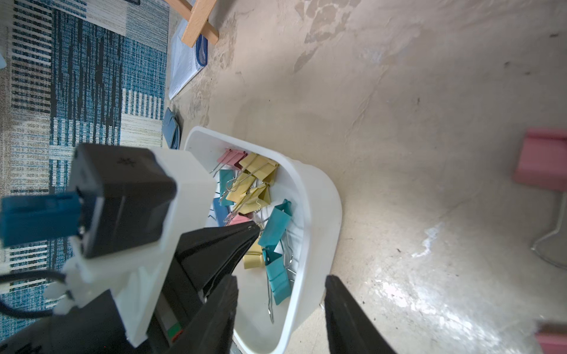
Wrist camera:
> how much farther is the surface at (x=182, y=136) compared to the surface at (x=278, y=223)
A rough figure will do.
Just about 282 mm.
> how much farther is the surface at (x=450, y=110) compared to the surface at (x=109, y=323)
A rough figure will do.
Just about 27 mm.
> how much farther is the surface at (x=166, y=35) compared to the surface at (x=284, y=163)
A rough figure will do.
Just about 517 mm.
